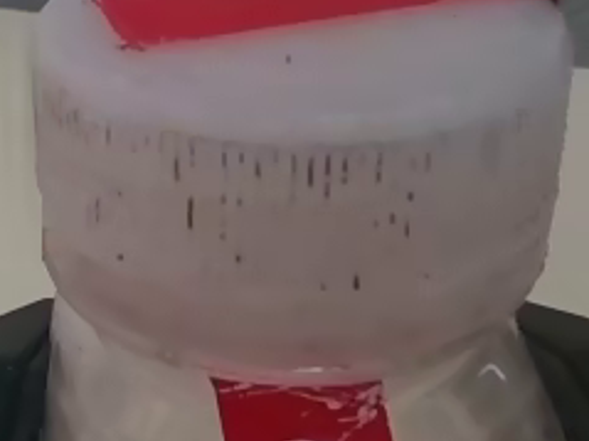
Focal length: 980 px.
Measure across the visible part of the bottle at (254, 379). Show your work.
Real span ≈ 3.8 cm
Endpoints: (50, 379), (536, 379)
Span in the image = 536 - 50 = 486 px
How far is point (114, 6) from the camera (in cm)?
6.8
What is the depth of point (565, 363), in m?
0.077
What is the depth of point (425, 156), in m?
0.060
